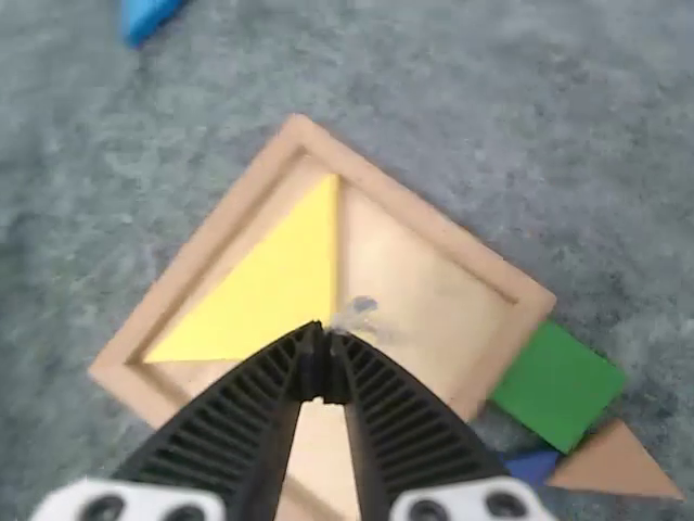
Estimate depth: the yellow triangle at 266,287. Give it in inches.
7.6 inches
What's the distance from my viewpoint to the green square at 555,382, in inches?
7.0 inches
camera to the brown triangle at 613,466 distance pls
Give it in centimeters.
17.1 centimeters
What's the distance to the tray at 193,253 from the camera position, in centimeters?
19.6 centimeters
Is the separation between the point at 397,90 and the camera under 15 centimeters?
No
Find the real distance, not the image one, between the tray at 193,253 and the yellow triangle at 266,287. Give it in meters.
0.032 meters
